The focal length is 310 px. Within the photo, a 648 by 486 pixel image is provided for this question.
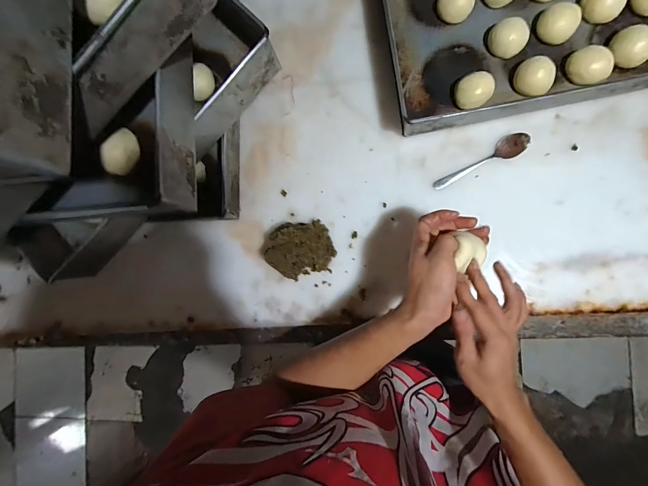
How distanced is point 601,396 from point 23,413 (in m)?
2.778

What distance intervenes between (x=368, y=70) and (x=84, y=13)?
0.347m

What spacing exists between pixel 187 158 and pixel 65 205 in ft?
0.580

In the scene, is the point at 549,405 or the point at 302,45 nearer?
the point at 302,45

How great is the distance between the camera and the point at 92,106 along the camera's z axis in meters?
0.268

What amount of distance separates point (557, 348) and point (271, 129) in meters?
1.365

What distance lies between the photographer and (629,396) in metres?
1.187

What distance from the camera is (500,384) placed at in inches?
13.03

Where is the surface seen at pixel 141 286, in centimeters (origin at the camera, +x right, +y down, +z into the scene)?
(-32.5, 7.7, 55.5)

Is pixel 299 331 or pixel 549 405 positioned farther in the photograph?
pixel 549 405

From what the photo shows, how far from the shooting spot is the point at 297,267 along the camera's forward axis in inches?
17.47

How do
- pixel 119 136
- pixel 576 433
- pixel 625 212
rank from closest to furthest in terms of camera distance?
pixel 119 136 → pixel 625 212 → pixel 576 433

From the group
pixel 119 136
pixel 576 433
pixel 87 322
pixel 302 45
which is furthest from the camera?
pixel 576 433

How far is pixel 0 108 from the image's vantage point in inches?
7.06

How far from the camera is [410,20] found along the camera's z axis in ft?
1.530

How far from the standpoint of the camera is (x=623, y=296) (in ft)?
1.337

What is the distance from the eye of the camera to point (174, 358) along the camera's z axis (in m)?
1.476

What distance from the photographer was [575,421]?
120.1cm

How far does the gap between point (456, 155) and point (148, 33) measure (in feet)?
1.272

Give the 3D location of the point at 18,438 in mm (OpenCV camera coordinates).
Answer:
(-1691, 1086, 1731)

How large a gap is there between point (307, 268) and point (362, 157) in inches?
7.33

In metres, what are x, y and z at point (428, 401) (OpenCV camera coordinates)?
(0.132, 0.200, 0.393)

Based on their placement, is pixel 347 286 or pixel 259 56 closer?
pixel 259 56
